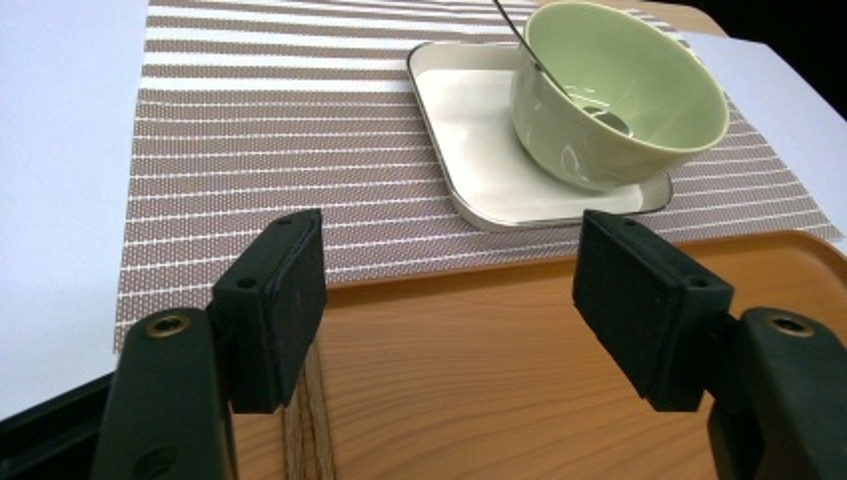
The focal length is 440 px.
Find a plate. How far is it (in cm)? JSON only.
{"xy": [506, 195], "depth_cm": 25.4}
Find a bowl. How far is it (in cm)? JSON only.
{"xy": [634, 79], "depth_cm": 28.3}
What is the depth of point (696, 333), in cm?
7.2
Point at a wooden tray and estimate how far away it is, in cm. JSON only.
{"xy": [478, 391], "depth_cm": 18.5}
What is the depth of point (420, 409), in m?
0.18
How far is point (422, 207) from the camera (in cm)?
23.9
